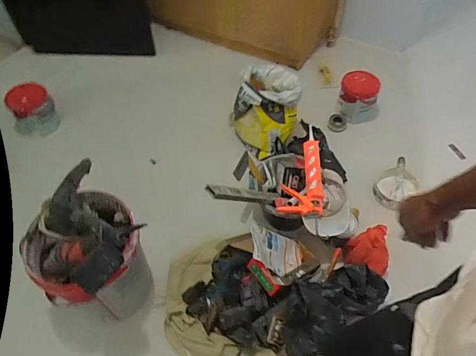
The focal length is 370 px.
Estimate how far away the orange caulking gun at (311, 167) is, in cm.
134.9
